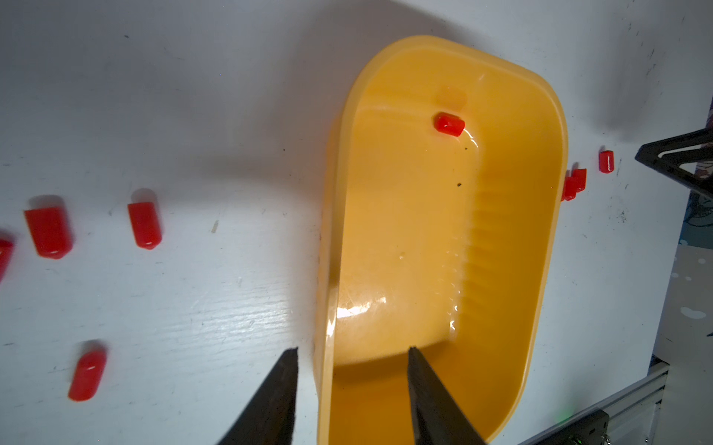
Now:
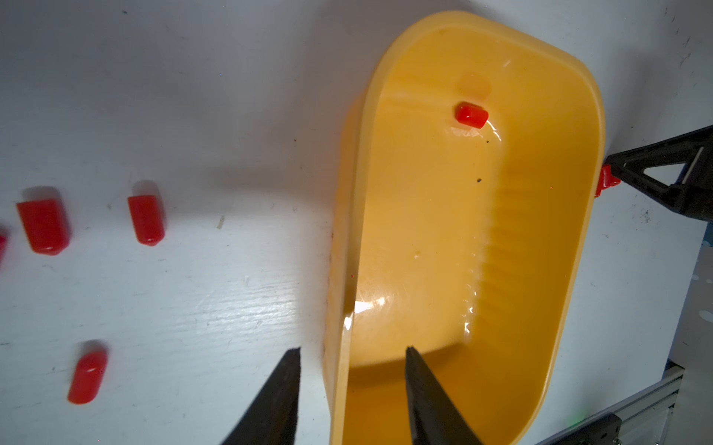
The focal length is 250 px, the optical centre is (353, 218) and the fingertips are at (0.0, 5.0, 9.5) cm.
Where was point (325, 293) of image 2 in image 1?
[315, 293]
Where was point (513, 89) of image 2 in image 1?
[485, 101]
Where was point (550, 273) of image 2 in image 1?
[525, 270]
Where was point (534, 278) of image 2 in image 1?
[511, 275]
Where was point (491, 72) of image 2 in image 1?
[465, 86]
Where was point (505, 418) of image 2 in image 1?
[488, 409]
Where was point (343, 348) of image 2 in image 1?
[327, 344]
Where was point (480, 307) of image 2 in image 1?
[464, 305]
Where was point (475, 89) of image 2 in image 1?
[452, 101]
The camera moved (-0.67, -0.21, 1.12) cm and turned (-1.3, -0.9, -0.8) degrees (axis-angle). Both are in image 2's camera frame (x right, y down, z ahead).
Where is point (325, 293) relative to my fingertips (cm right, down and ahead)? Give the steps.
Match in image 1: (315, 293)
Lens distortion: small
With the camera's turn undone = (315, 293) rotated by (1.3, 0.9, 0.8) degrees = (318, 286)
Parallax in x = 318 − 325 = -7 px, too small to triangulate
Depth ≈ 17.5 cm
Right of the camera ≈ -1.9 cm
Down from the camera ≈ 5.0 cm
Offset = (right, down, depth) − fingertips = (-1.9, 5.0, 17.5) − (0.0, 5.0, 9.5) = (-1.9, 0.0, 8.0) cm
Between the fingers? no
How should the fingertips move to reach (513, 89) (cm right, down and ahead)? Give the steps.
Match in image 1: (485, 101)
Lens distortion: small
With the camera's turn undone = (485, 101) rotated by (1.3, 0.9, 0.8) degrees = (493, 95)
Parallax in x = 493 − 513 = -20 px
Pixels from centre = 493 − 353 = 140 px
Depth = (focal length × move right − pixels from centre × move ahead) / parallax = (250 × (-0.67) − 140 × 1.12) / (-20) = (-167.5 − 156.8) / (-20) = -324.3 / (-20) = 16.2 cm
Right of the camera ≈ 10.4 cm
Down from the camera ≈ -7.8 cm
Offset = (right, down, depth) − fingertips = (10.4, -7.8, 16.2) − (0.0, 5.0, 9.5) = (10.4, -12.8, 6.7) cm
Between the fingers? no
